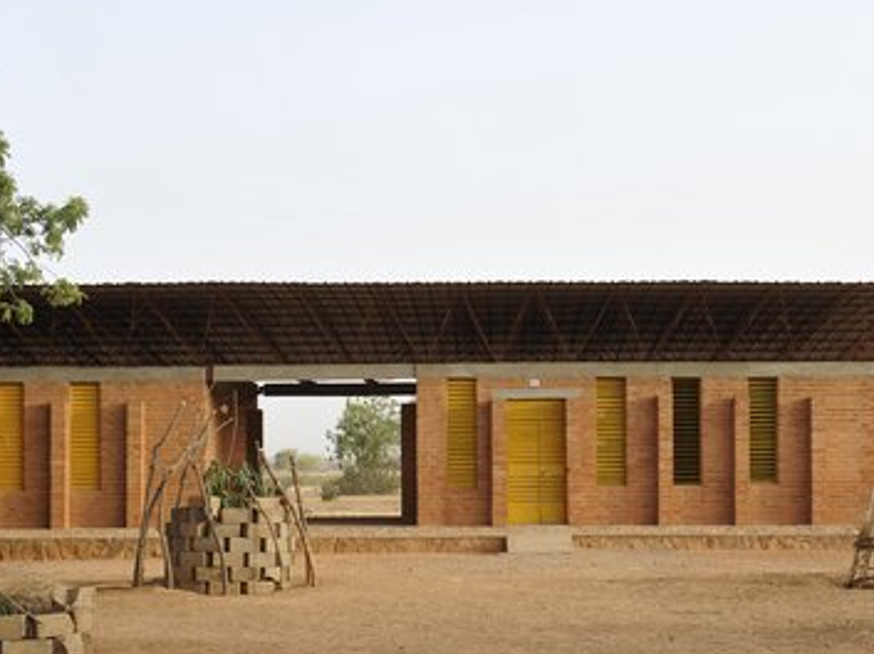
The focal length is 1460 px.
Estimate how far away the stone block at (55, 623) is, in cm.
1308.6
